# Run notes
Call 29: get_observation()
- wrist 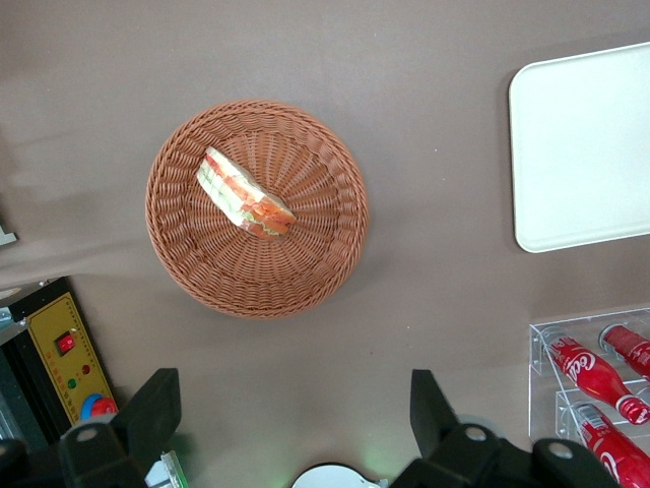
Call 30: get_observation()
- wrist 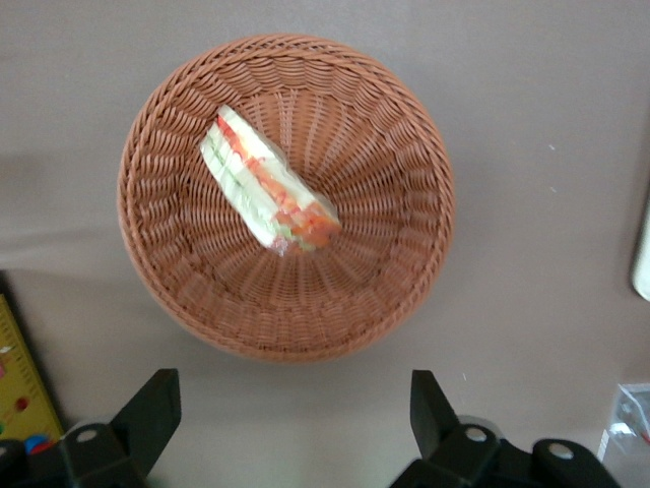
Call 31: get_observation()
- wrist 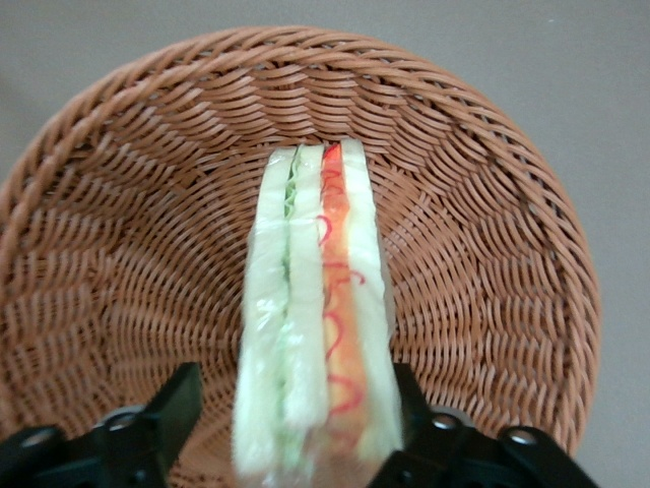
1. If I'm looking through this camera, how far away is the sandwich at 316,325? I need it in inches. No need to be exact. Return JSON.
{"result_in": 5}
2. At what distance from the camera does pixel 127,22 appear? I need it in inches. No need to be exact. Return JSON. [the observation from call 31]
{"result_in": 8}
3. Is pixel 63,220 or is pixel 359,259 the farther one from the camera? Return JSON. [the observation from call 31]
{"result": "pixel 63,220"}
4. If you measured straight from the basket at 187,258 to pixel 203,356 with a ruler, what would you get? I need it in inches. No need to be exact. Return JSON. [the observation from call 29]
{"result_in": 7}
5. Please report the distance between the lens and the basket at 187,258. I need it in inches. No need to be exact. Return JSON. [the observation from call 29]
{"result_in": 22}
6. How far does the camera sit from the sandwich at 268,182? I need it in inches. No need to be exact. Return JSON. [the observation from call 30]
{"result_in": 11}
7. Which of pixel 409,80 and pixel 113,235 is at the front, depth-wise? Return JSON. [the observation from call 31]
{"result": "pixel 409,80"}
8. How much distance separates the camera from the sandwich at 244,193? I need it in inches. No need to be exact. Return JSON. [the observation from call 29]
{"result_in": 18}
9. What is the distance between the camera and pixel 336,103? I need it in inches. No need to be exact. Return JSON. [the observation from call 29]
{"result_in": 21}
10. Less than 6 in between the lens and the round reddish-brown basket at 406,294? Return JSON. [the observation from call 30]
{"result": false}
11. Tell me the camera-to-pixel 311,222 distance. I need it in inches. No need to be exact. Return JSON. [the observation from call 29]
{"result_in": 22}
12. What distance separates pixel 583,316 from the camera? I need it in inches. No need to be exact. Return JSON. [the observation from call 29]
{"result_in": 25}
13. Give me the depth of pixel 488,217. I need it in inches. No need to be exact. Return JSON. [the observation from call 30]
{"result_in": 16}
